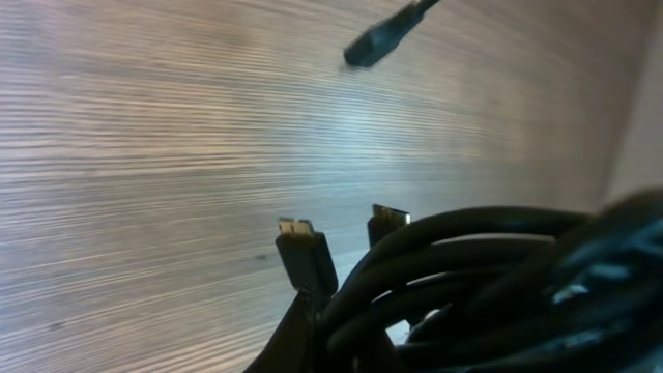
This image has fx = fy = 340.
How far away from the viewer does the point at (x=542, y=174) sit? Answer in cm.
48.6cm

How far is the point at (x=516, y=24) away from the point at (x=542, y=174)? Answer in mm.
227mm

